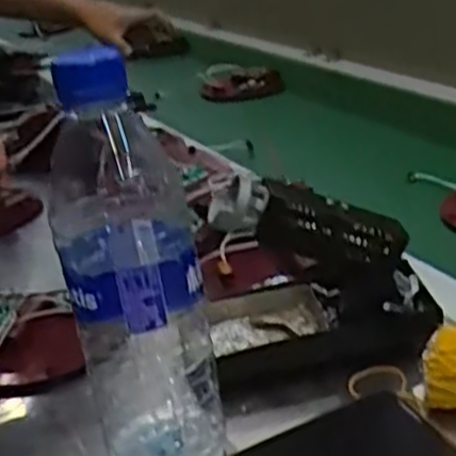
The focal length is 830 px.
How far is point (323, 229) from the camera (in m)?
0.485
